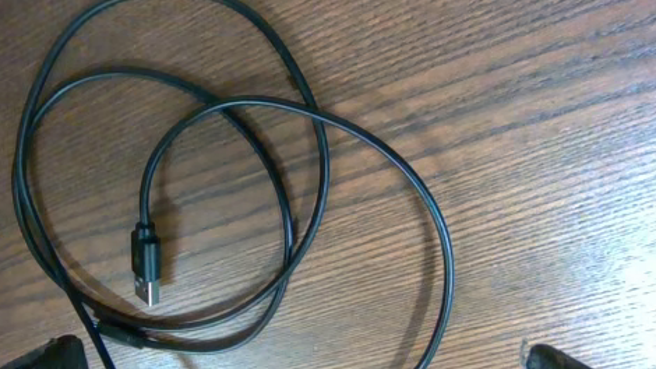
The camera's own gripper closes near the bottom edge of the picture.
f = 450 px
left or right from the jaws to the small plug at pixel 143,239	left
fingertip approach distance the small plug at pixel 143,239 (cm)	8.4
